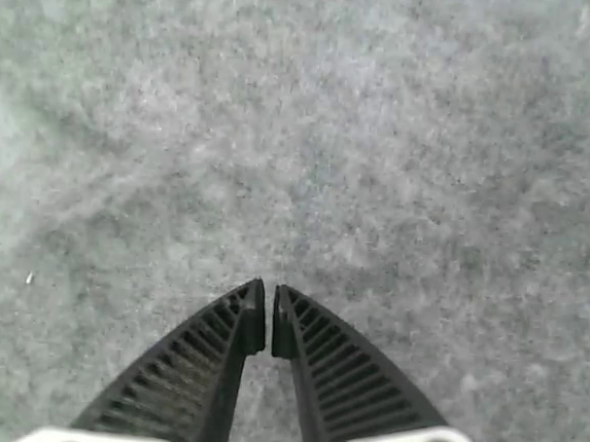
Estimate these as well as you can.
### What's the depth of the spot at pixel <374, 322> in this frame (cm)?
13.6 centimeters

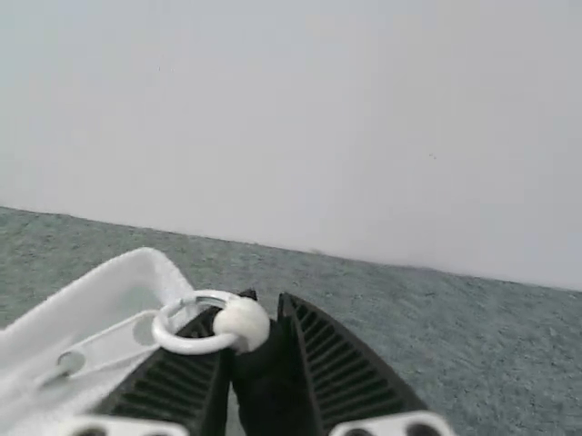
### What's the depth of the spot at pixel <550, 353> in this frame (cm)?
32.4 centimeters

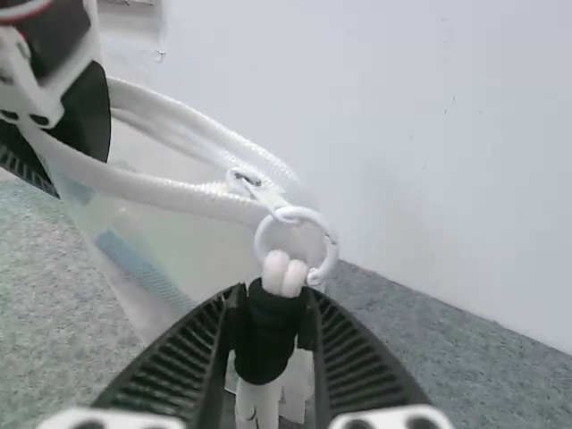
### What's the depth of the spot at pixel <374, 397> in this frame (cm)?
8.0 centimeters

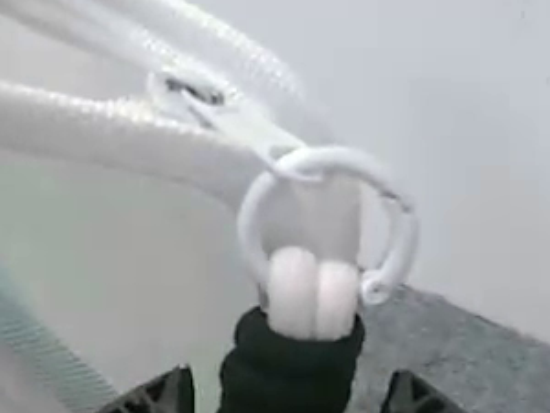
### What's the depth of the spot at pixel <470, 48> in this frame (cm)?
35.8 centimeters

